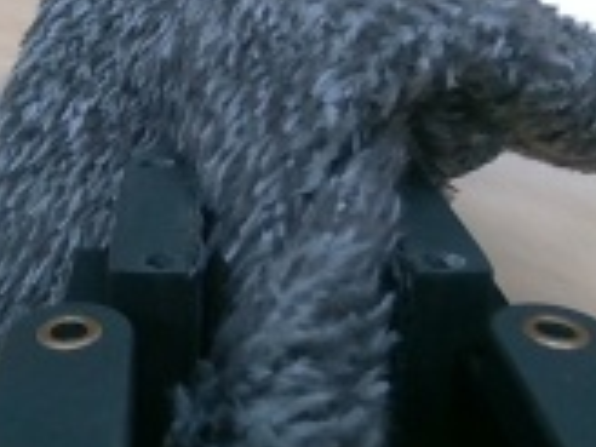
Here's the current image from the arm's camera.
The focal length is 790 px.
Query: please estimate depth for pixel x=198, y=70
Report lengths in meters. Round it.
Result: roughly 0.09 meters
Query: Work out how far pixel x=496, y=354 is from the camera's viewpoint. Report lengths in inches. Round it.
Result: roughly 3 inches
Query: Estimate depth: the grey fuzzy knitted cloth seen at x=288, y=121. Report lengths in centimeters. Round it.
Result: roughly 8 centimeters
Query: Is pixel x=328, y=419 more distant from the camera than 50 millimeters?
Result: yes
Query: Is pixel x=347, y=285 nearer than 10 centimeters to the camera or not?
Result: yes
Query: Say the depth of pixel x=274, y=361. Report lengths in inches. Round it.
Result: roughly 3 inches
